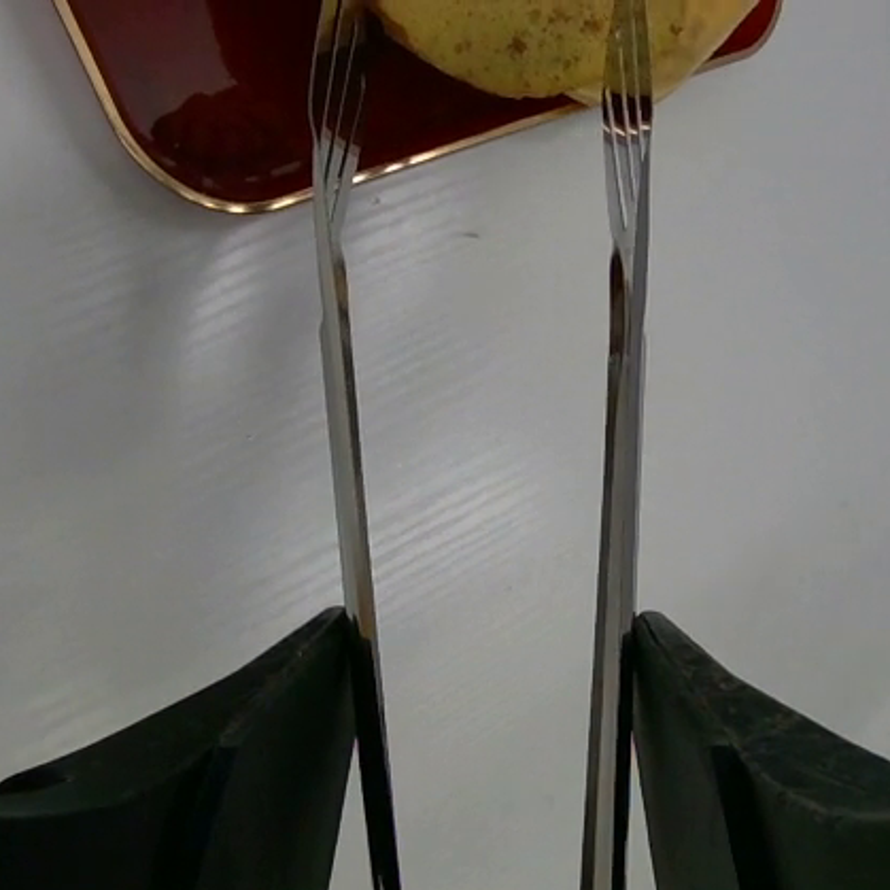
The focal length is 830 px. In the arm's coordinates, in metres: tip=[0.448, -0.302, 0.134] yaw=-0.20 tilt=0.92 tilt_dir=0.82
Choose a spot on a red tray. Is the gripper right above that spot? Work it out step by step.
Red tray: pixel (202, 79)
Where the gripper would land: (288, 534)
Error right in the image ≈ -0.020 m
Error up in the image ≈ 0.118 m
Image right, in the arm's axes = (cos(yaw), sin(yaw)) = (cos(-0.20), sin(-0.20)) = (0.980, -0.199)
Image up, in the arm's axes = (-sin(yaw), cos(yaw)) = (0.199, 0.980)
Move = error right × image right + error up × image up = -0.020 × (0.980, -0.199) + 0.118 × (0.199, 0.980) = (0.004, 0.120) m
Target = tip + move = (0.448, -0.302) + (0.004, 0.120) = (0.452, -0.182) m
Distance to move = √(0.004² + 0.120²) = 0.120 m
Lined up (within 0.02 m)? 0.120 ≥ 0.02, so no
